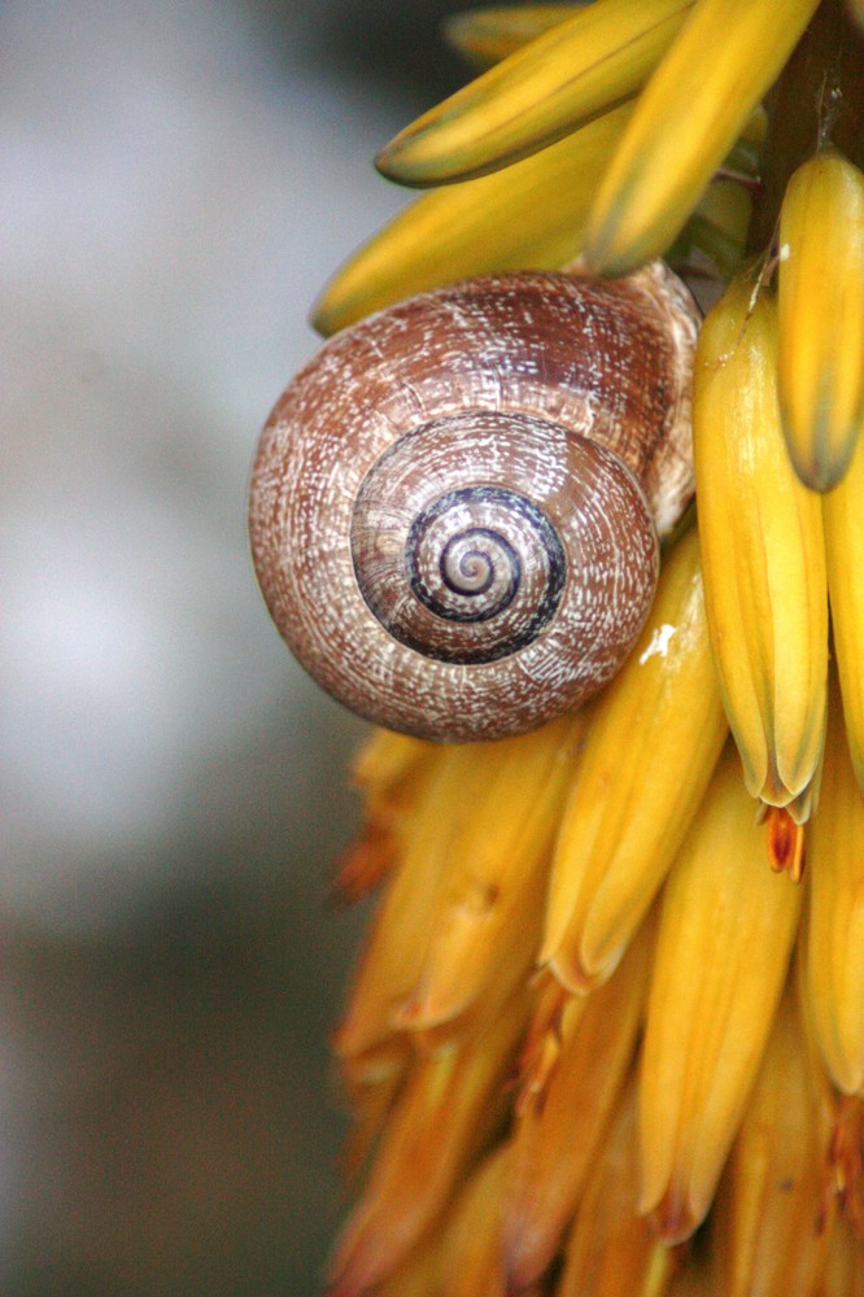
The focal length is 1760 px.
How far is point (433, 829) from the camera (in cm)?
12.0
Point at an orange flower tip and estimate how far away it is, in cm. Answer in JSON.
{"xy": [785, 843], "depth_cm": 9.5}
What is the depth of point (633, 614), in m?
0.099
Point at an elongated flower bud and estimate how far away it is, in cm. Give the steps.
Pixel: (759, 553)
Edges: (732, 288), (798, 817)
Size in the image = sqrt((798 - 732)^2 + (817 - 288)^2) = 533 px
Physical size: about 2.8 cm
Depth = focal length * physical size / size in the image = 1760 * 2.8 / 533 = 9.2 cm
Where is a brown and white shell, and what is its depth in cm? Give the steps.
Pixel: (476, 497)
Edges: (332, 691), (651, 267)
Size in the image = sqrt((651 - 332)^2 + (691 - 267)^2) = 531 px
Physical size: about 3.0 cm
Depth = focal length * physical size / size in the image = 1760 * 3.0 / 531 = 9.9 cm
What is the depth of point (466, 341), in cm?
10.0
